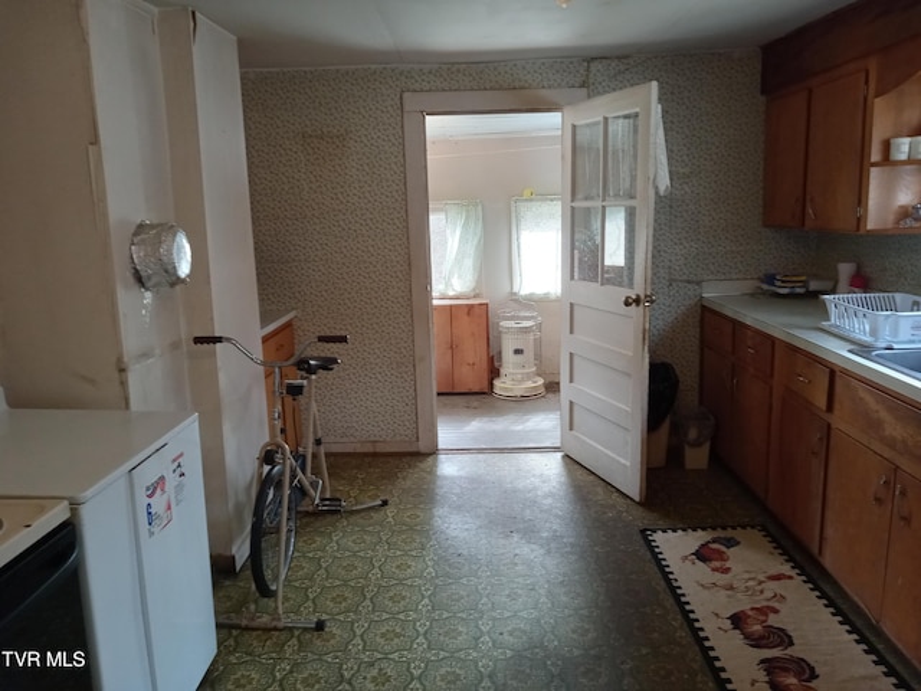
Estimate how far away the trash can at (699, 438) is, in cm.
368.2
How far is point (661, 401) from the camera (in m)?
3.688
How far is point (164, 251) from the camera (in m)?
2.238
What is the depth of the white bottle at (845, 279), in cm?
338.9
